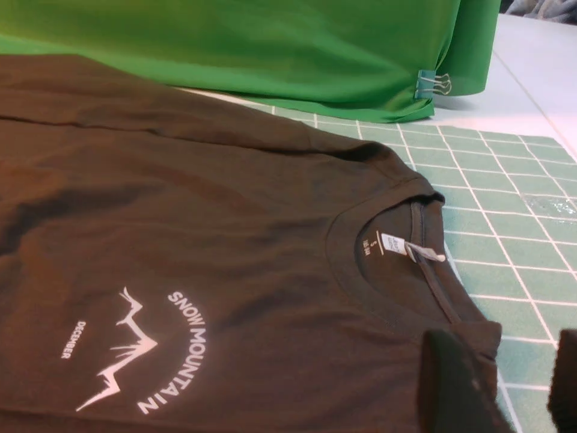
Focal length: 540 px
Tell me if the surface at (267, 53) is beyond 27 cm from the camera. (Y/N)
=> Y.
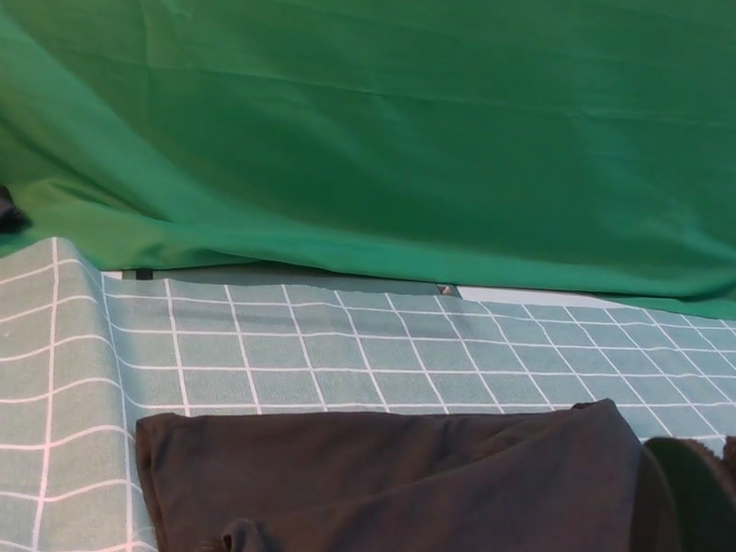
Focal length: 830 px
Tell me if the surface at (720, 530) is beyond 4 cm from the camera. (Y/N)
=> Y.
